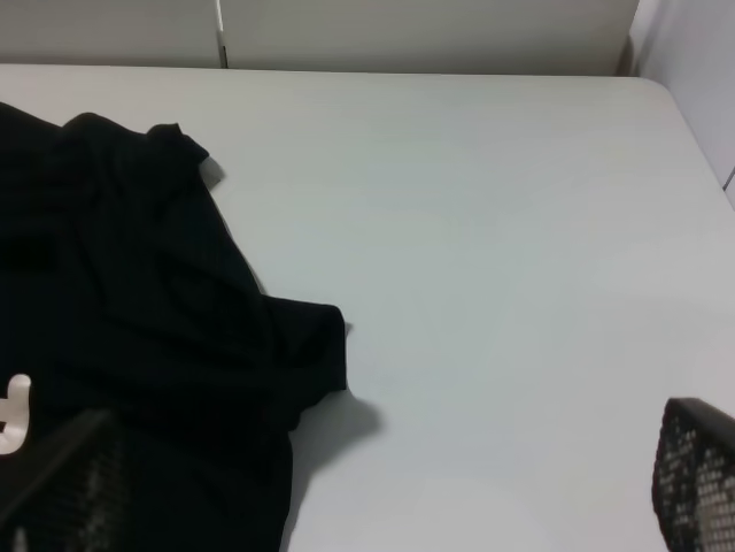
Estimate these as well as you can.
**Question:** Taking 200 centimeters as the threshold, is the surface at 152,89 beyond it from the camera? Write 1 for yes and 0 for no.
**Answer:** 0

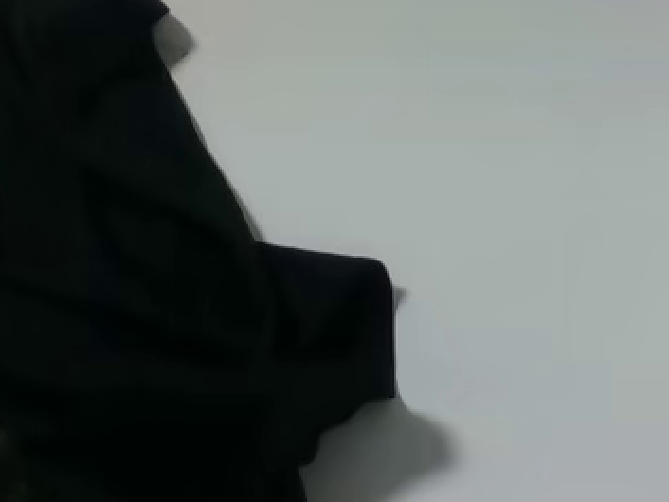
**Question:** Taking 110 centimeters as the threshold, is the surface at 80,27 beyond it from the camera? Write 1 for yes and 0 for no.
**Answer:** 0

